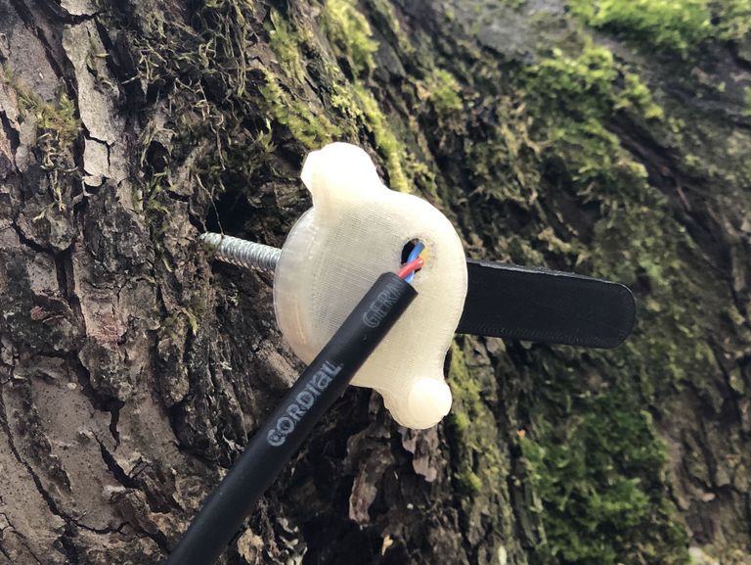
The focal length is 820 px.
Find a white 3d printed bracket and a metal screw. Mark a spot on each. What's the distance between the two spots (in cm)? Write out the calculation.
White 3d printed bracket: at (352, 266), depth ≈ 13.6 cm
Metal screw: at (242, 252), depth ≈ 15.1 cm
Gap across the image ≈ 2.1 cm
Depth gap = 15.1 − 13.6 = 1.5 cm
Total distance = √(gap across the image² + depth gap²) = √(2.1² + 1.5²) = 2.6 cm
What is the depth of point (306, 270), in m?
0.14
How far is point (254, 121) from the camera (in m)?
0.17
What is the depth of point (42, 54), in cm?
15.1
